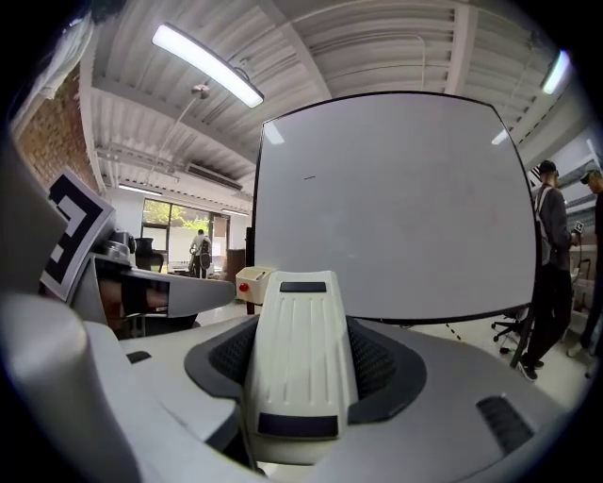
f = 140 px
> Please tell me the depth of point 238,217 as seen from the camera.
4.19 m
> Estimate the distance that separates the white eraser at 300,348 and point 199,140.
2.91 m
> need distance point 183,163 to point 358,287
3.56 m
> Which has more distance from the camera: point 208,122 or the white eraser at 300,348?
Point 208,122
